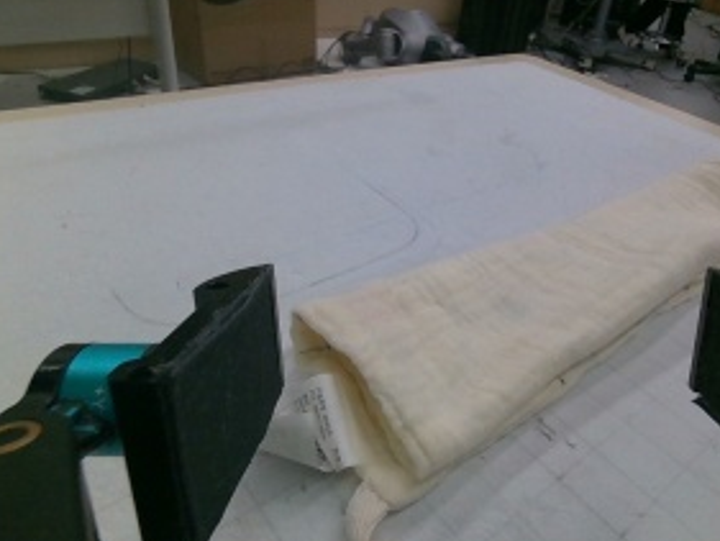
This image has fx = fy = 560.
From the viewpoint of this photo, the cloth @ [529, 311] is 210 mm away.
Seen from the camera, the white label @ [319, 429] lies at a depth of 165 mm.
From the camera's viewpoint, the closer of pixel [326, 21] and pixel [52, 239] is pixel [52, 239].
